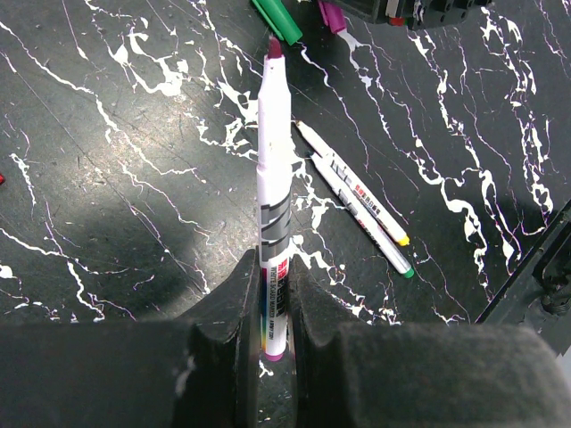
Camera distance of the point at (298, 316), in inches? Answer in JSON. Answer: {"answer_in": 3.2}
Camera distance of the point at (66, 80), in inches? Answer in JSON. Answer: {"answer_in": 7.2}
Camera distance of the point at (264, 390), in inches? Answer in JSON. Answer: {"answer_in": 9.5}
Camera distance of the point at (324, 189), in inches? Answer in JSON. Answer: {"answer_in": 9.9}
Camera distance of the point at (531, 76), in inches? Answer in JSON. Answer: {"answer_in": 13.7}
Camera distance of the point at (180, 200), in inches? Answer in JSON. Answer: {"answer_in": 8.3}
